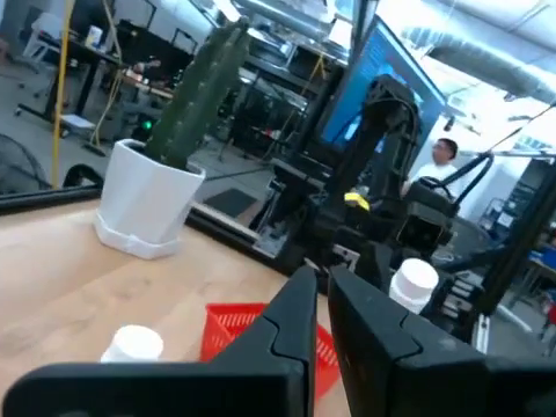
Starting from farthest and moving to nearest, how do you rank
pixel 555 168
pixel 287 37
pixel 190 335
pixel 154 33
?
pixel 287 37
pixel 154 33
pixel 555 168
pixel 190 335

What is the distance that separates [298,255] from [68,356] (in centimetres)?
48.2

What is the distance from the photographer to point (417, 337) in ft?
0.21

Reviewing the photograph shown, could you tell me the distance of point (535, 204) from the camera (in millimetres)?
661

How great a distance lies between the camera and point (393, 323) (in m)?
0.07

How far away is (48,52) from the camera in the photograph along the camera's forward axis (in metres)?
4.90

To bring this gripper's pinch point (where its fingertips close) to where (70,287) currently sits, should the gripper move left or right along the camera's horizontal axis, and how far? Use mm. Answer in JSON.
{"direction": "left", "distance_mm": 240}

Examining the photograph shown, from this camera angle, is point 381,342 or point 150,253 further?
point 150,253

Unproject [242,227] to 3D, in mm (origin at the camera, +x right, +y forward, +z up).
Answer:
(-81, 871, -45)

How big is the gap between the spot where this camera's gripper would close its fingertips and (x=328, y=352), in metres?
0.37

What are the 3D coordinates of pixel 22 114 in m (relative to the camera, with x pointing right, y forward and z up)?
(-2.762, 4.078, 1.020)

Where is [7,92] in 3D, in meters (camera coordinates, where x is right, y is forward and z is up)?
(-3.317, 4.628, 1.426)

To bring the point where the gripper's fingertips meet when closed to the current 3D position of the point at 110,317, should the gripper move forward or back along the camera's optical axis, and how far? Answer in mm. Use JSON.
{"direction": "forward", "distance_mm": 287}

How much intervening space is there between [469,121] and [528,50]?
0.97m

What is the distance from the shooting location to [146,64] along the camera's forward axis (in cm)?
475.5

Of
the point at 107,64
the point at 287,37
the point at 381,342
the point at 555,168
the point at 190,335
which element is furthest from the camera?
the point at 287,37

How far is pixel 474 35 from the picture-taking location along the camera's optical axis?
439.2 centimetres

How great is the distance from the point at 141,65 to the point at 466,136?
4.13 m

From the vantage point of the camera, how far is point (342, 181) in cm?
70.8

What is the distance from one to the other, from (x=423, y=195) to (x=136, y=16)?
5128 millimetres

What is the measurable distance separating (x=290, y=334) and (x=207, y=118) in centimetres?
51.1

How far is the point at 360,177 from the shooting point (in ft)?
2.33

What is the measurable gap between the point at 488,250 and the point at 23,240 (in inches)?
29.03

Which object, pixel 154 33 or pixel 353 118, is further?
pixel 154 33

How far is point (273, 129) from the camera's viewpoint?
5070 millimetres

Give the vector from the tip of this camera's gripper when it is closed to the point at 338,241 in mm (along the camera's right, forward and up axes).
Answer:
(63, 353, -21)

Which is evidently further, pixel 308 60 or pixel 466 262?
pixel 308 60
